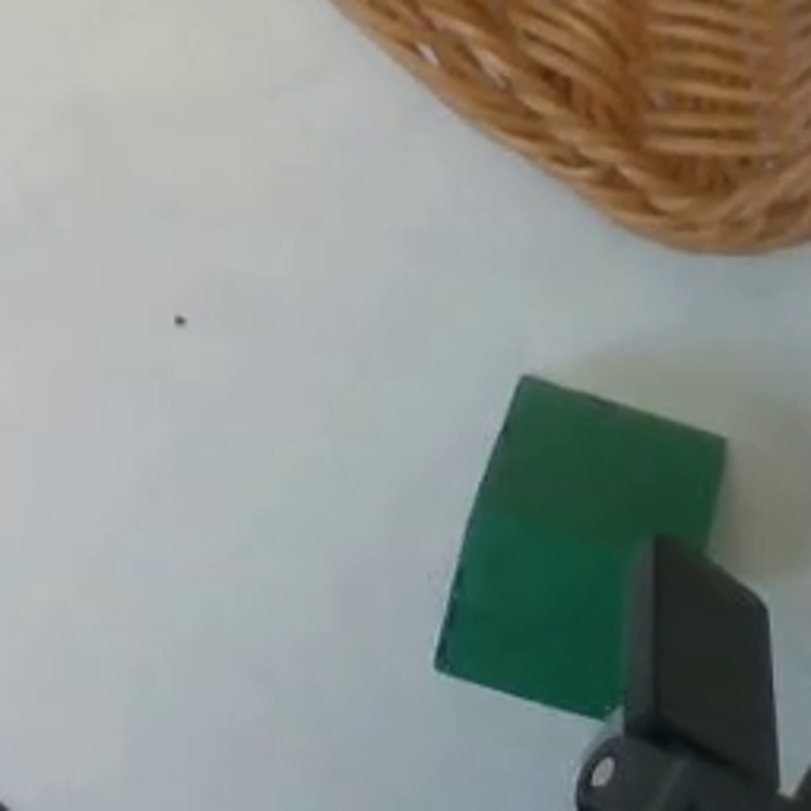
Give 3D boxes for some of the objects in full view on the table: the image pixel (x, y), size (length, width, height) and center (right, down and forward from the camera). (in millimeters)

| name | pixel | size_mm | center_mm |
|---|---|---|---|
| green block | [574, 486] | [48, 48, 51] | [40, 30, 422] |

